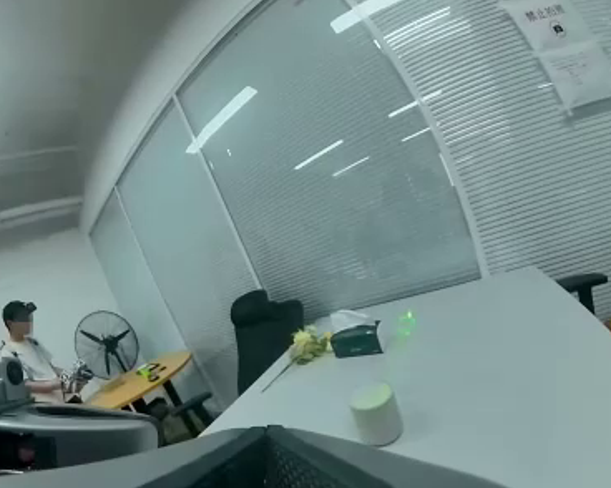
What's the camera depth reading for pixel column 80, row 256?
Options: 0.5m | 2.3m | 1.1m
2.3m
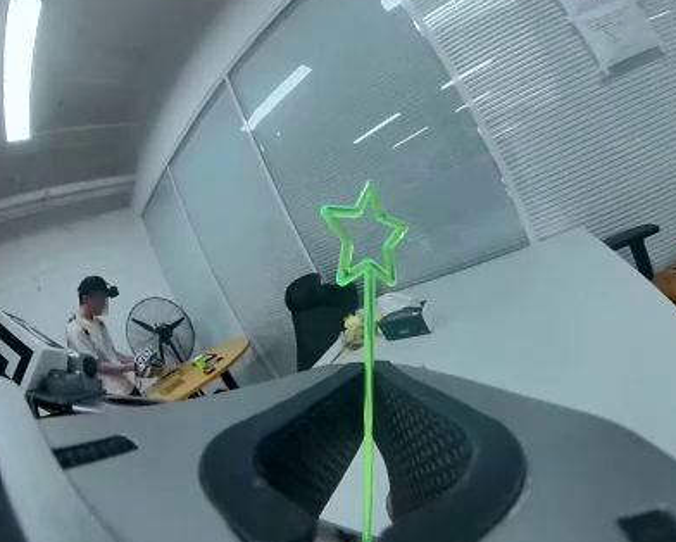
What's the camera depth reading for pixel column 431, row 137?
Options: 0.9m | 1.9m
0.9m
